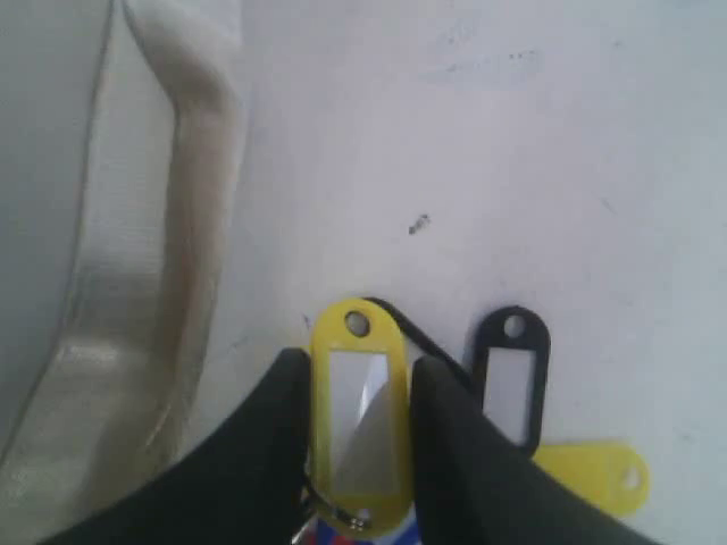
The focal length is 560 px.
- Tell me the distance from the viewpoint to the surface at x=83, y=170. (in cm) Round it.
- 14 cm
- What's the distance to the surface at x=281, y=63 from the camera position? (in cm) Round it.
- 15 cm
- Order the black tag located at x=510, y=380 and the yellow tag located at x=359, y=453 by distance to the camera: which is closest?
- the yellow tag
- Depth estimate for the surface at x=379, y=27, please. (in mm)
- 153 mm
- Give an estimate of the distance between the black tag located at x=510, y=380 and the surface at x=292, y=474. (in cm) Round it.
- 9 cm
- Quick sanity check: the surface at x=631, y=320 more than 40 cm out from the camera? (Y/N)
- N
